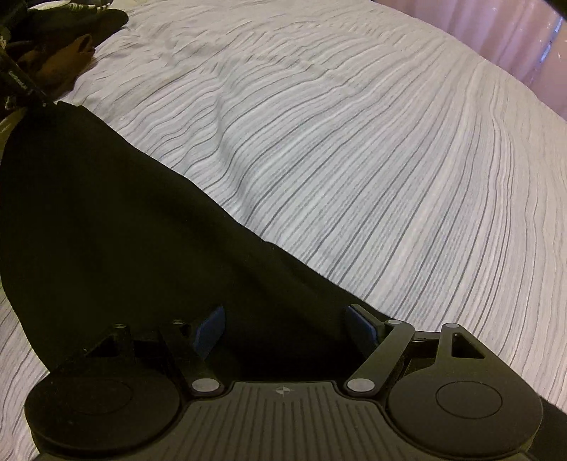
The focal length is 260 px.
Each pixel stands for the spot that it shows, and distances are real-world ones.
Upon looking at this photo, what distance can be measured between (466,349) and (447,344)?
0.034ft

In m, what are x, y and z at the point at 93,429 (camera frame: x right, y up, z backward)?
(-0.037, -0.038, -0.033)

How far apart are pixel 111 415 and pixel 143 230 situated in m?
0.13

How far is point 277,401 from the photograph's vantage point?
51mm

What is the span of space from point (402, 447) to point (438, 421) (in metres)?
0.01

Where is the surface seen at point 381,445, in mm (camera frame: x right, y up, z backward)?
(19, -38, -36)

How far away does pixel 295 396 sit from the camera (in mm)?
53

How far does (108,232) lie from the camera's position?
0.15 metres

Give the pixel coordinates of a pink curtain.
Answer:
[514,35]

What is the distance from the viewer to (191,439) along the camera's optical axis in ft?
0.12

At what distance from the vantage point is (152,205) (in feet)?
0.52

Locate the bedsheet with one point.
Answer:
[354, 142]

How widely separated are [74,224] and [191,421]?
0.18 meters

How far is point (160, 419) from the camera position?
4.1 cm

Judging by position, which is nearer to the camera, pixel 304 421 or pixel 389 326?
pixel 304 421

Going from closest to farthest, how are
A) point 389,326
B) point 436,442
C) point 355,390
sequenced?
1. point 436,442
2. point 355,390
3. point 389,326

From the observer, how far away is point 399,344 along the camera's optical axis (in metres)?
0.07

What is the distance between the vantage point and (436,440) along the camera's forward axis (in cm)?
3.3

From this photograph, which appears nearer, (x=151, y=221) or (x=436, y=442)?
(x=436, y=442)
